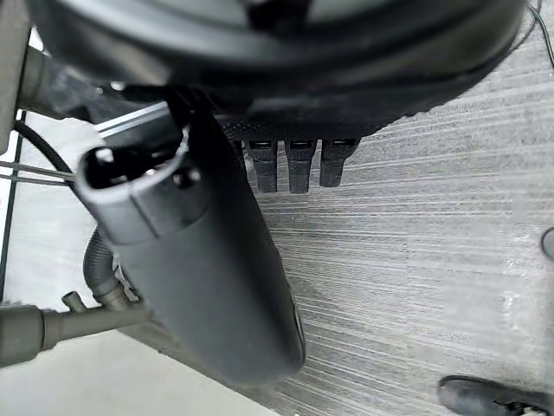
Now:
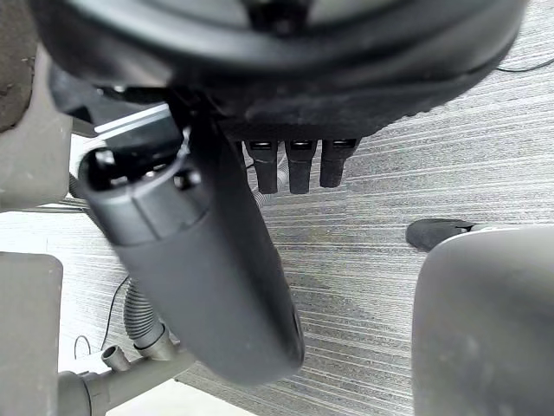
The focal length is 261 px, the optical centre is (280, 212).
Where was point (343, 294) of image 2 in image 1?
[326, 296]
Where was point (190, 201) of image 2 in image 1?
on the gripper
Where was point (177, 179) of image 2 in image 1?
on the gripper
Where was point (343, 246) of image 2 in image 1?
[327, 251]
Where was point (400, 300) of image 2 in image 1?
[377, 303]
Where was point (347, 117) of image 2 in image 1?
on the gripper
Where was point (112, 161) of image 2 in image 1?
on the gripper
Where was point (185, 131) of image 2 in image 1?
on the gripper
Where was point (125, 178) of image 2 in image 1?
on the gripper
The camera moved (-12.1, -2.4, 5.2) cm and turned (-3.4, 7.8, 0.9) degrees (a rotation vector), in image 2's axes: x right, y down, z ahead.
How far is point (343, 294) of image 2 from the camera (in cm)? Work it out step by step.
Same point in image 1: (326, 296)
Lens distortion: small
With the camera's turn undone = (326, 296) rotated by (3.4, -7.8, -0.9) degrees = (291, 278)
Parallax in x = 291 - 343 = -52 px
Pixels from centre = 291 - 280 = 11 px
Depth = (focal length × move right - pixels from centre × move ahead) / parallax = (261 × (-12.1) - 11 × 5.2) / (-52) = (-3158.1 - 57.2) / (-52) = -3215.3 / (-52) = 61.8 cm
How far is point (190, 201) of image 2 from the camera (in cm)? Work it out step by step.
Same point in image 1: it moves with the camera, so can't triangulate
Depth by eye ≈ 5.0 cm
